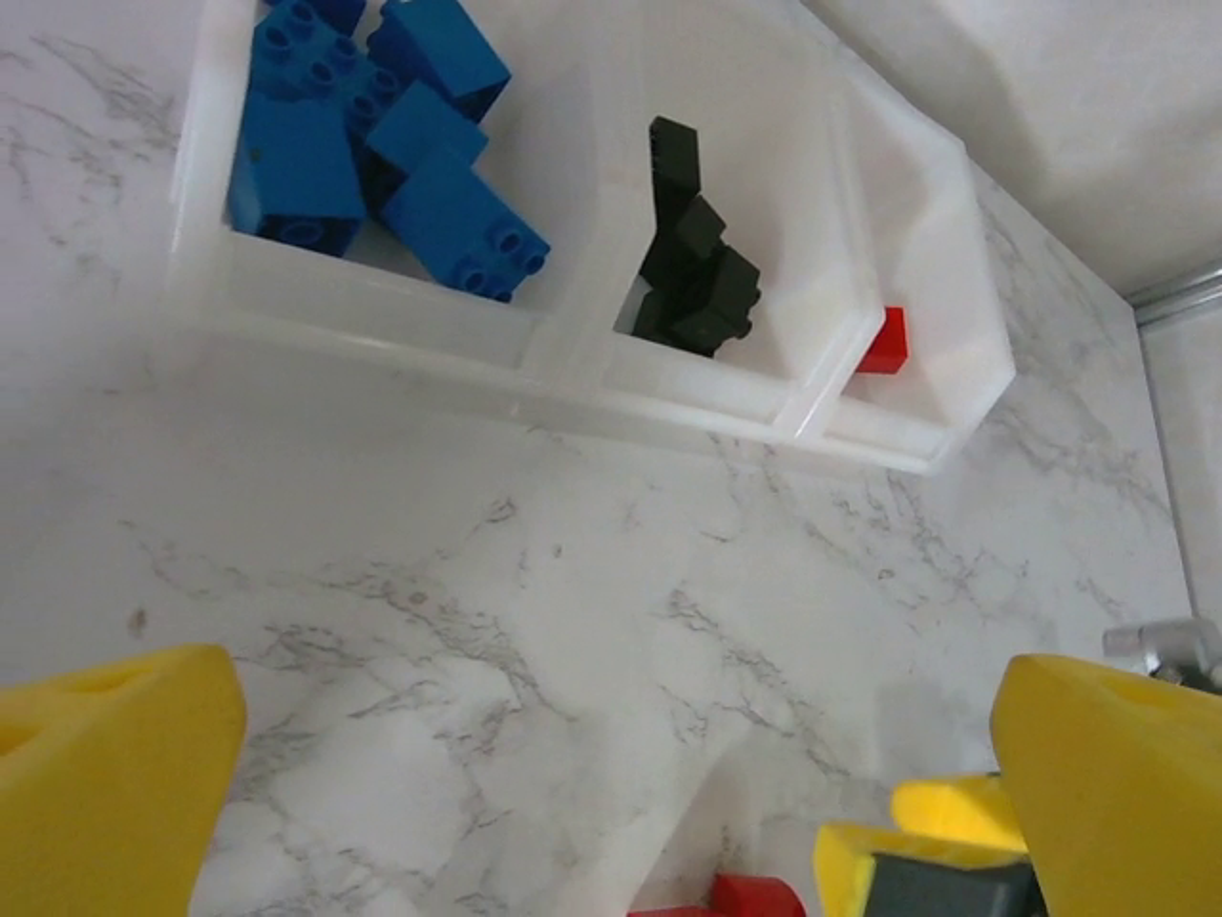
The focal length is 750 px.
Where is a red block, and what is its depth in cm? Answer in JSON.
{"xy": [888, 352], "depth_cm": 39.4}
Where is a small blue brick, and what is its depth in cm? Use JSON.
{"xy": [426, 39], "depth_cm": 26.4}
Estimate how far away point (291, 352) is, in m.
0.243
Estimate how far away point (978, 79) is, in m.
0.576
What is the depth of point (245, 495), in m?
0.223
